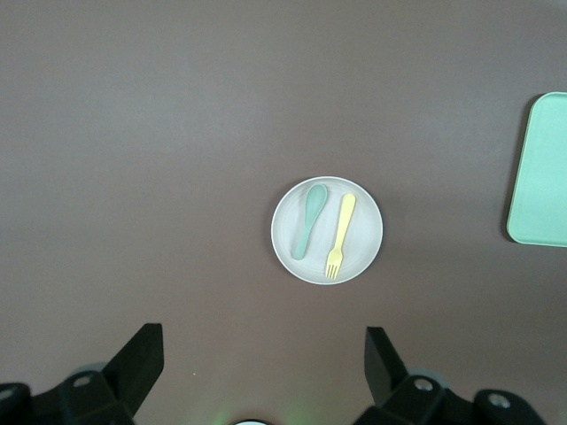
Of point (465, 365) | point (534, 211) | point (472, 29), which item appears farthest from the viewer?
point (465, 365)

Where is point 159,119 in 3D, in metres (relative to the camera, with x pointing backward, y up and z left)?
(-0.610, 0.172, 0.225)

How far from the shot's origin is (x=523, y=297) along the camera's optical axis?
2.126 feet

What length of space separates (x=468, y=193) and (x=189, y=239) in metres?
0.520

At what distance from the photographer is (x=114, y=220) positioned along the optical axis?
644mm

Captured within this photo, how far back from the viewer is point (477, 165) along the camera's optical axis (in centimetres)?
60.9

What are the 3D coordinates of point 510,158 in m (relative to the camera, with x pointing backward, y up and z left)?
(-0.606, 0.102, -0.399)

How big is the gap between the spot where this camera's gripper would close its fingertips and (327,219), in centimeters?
48.0

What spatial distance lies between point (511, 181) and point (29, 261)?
91.8cm

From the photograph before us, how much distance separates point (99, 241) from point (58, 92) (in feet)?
0.907

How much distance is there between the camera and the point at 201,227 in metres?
0.642

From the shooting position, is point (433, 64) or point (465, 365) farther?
point (465, 365)

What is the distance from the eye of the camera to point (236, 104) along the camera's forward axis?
602 millimetres

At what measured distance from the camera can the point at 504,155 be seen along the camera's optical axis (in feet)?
1.986

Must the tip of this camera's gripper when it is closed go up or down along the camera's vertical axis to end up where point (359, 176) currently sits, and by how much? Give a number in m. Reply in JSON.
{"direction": "up", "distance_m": 0.134}

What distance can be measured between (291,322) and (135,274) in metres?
0.315

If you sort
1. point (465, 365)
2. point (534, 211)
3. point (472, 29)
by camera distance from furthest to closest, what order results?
point (465, 365) → point (534, 211) → point (472, 29)

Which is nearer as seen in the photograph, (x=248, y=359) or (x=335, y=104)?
(x=335, y=104)

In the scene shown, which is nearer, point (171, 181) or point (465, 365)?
point (171, 181)

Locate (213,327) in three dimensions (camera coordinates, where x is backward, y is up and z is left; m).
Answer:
(-0.674, -0.218, 0.144)

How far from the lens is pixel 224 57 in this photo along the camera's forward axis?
23.21 inches

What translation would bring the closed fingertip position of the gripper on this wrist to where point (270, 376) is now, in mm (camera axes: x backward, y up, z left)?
(-524, -261, 21)

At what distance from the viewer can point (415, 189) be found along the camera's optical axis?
24.42 inches

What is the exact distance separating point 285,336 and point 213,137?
40.4cm

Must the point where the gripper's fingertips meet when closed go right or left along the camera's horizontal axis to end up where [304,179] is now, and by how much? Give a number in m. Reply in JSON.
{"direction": "right", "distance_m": 0.043}

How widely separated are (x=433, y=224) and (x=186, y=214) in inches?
18.00

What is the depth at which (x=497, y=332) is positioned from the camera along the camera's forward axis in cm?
66.0
